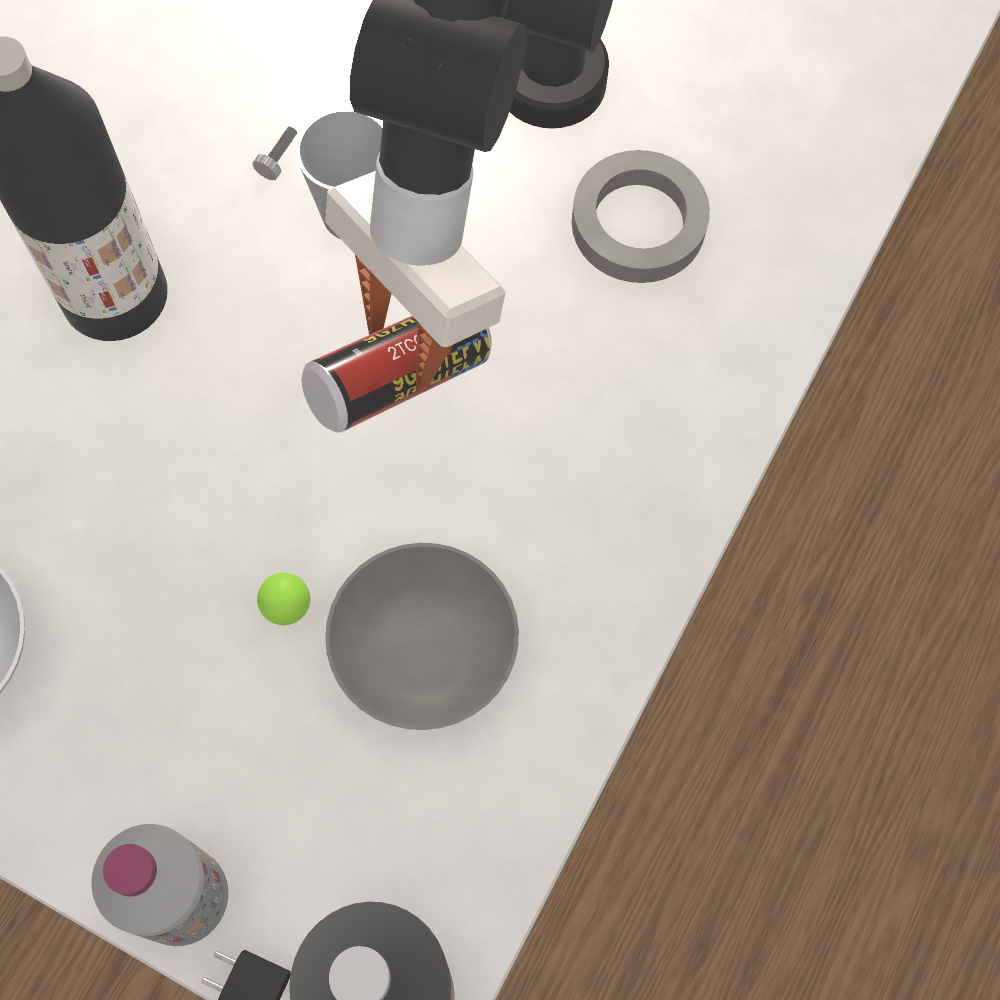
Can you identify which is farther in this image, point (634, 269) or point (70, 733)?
point (634, 269)

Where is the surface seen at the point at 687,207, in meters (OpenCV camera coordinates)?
(0.156, -0.244, 1.229)

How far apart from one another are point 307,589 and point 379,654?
7.3cm

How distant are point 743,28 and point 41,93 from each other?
2.143ft

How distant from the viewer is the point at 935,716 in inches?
70.56

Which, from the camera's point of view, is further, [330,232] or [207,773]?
[330,232]

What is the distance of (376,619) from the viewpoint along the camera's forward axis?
3.673 feet

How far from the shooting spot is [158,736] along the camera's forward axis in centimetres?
109.2

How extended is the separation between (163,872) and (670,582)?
0.44 metres

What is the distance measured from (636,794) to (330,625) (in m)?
0.77

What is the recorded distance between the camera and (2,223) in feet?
4.07

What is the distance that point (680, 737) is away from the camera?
1.78 m

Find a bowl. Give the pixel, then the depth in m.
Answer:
(422, 636), 1.117 m

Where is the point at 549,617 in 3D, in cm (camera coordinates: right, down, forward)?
(3.8, 9.0, 112.8)

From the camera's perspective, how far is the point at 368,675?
1100 millimetres

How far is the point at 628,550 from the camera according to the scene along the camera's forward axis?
1148 millimetres

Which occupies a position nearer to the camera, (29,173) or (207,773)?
(29,173)

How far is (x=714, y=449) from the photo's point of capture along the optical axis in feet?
3.87
